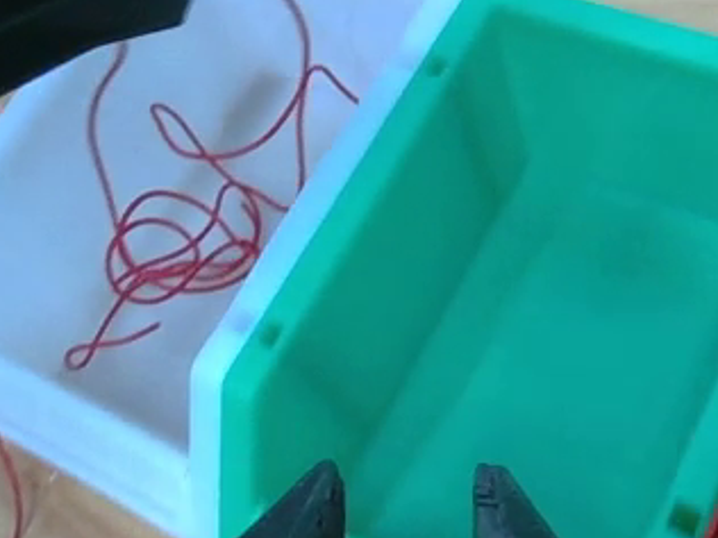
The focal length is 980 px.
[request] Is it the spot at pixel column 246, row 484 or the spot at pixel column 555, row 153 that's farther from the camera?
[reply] the spot at pixel column 555, row 153
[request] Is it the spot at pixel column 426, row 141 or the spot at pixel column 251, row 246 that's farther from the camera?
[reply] the spot at pixel column 251, row 246
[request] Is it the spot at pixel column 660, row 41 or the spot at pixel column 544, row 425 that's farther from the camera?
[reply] the spot at pixel column 544, row 425
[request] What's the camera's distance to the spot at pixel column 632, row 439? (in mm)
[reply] approx. 288 millimeters
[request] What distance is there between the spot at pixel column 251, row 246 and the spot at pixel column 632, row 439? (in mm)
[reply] approx. 155 millimeters
